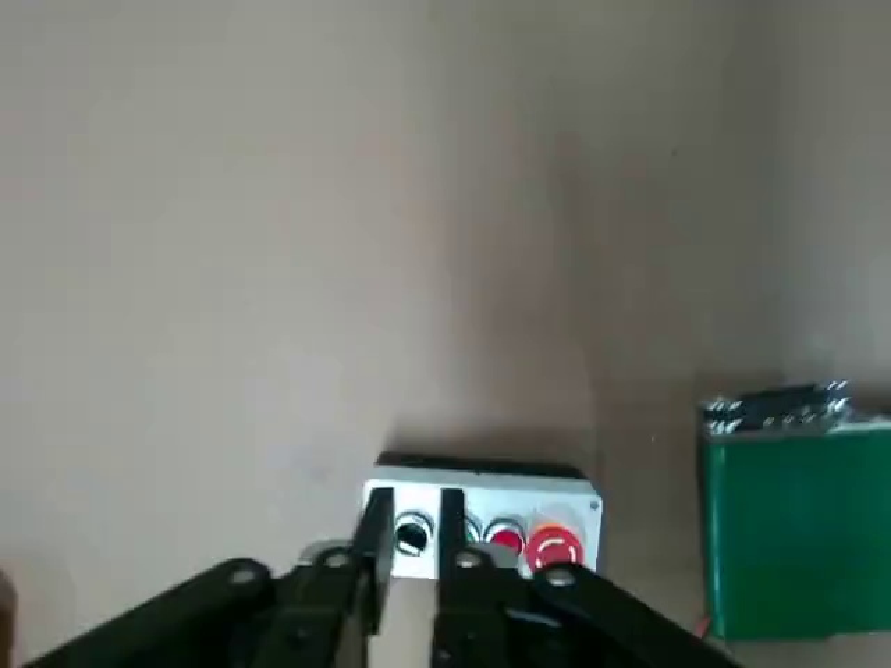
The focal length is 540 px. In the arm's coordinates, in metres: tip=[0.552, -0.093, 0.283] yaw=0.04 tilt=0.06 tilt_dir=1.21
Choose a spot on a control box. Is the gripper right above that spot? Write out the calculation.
Control box: at (539, 511)
Where the gripper would land: (435, 378)
Gap right in the image ≈ 0.075 m
Gap up in the image ≈ -0.087 m
Image right, in the arm's axes = (cos(yaw), sin(yaw)) = (cos(0.04), sin(0.04)) = (0.999, 0.040)
Image up, in the arm's axes = (-sin(yaw), cos(yaw)) = (-0.040, 0.999)
Move = gap right × image right + gap up × image up = 0.075 × (0.999, 0.040) + (-0.087) × (-0.040, 0.999) = (0.078, -0.084) m
Goal = tip + move = (0.552, -0.093) + (0.078, -0.084) = (0.630, -0.177) m
Length of the move = √(0.078² + (-0.084)²) = 0.115 m
Lined up (within 0.02 m)? 0.115 ≥ 0.02, so no
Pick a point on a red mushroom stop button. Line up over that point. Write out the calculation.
Red mushroom stop button: at (554, 543)
Where the gripper would land: (435, 378)
Gap right in the image ≈ 0.082 m
Gap up in the image ≈ -0.102 m
Image right, in the arm's axes = (cos(yaw), sin(yaw)) = (cos(0.04), sin(0.04)) = (0.999, 0.040)
Image up, in the arm's axes = (-sin(yaw), cos(yaw)) = (-0.040, 0.999)
Move = gap right × image right + gap up × image up = 0.082 × (0.999, 0.040) + (-0.102) × (-0.040, 0.999) = (0.086, -0.099) m
Goal = tip + move = (0.552, -0.093) + (0.086, -0.099) = (0.638, -0.192) m
Length of the move = √(0.086² + (-0.099)²) = 0.131 m
Lined up already (within 0.02 m)? 0.131 ≥ 0.02, so no
